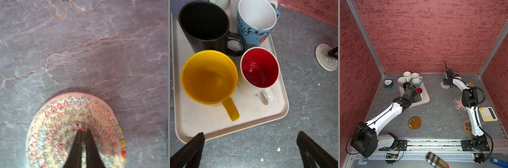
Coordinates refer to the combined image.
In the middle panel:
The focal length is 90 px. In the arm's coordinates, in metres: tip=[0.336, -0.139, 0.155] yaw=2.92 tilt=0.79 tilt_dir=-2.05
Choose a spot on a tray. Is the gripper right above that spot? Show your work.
Tray: at (204, 126)
Where the gripper would land: (235, 123)
Error right in the image ~ -0.067 m
Error up in the image ~ -0.004 m
Image right, in the arm's axes = (cos(yaw), sin(yaw)) = (cos(2.92), sin(2.92)) = (-0.976, 0.220)
Image up, in the arm's axes = (-sin(yaw), cos(yaw)) = (-0.220, -0.976)
Move = error right * image right + error up * image up = -0.067 * (-0.976, 0.220) + (-0.004) * (-0.220, -0.976) = (0.066, -0.011) m
Goal = tip + move = (0.336, -0.139) + (0.066, -0.011) = (0.402, -0.150) m
Length of the move = sqrt(0.066**2 + (-0.011)**2) = 0.067 m
Lined up (within 0.02 m)? 0.067 >= 0.02, so no
